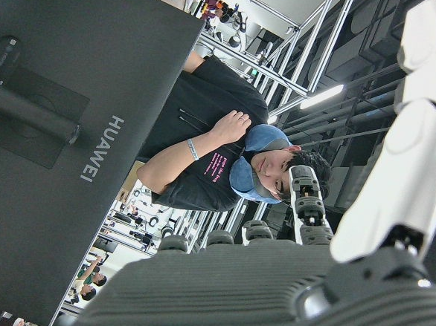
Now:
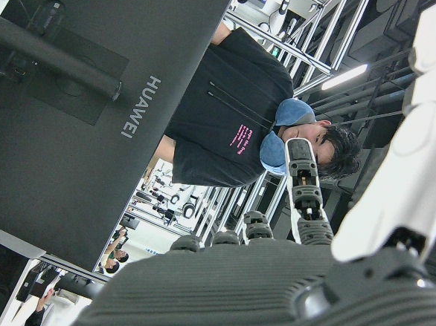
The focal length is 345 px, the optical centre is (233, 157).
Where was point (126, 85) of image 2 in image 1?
[85, 126]
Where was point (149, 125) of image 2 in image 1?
[112, 166]
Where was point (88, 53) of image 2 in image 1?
[46, 92]
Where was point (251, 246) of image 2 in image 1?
on the gripper
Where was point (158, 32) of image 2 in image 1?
[121, 69]
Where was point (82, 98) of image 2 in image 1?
[38, 140]
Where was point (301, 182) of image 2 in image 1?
moved
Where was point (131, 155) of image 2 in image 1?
[91, 200]
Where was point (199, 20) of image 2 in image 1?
[165, 57]
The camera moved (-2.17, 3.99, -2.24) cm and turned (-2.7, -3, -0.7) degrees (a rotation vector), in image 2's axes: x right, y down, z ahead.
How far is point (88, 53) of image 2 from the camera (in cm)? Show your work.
Same point in image 1: (46, 92)
Lens distortion: small
With the camera's turn undone = (46, 92) rotated by (2.7, 3, 0.7) degrees = (68, 75)
Parallax in y = 75 - 53 = 22 px
Pixels from centre = 75 - 157 = -82 px
Depth = (focal length · move down - pixels from centre · move ahead) / parallax = (345 · 3.99 - (-82) · (-2.24)) / 22 = (1376.55 - 183.68) / 22 = 1192.87 / 22 = 54.2 cm
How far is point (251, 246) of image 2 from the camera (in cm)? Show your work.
Same point in image 1: it moves with the camera, so can't triangulate
Depth ≈ 10.5 cm
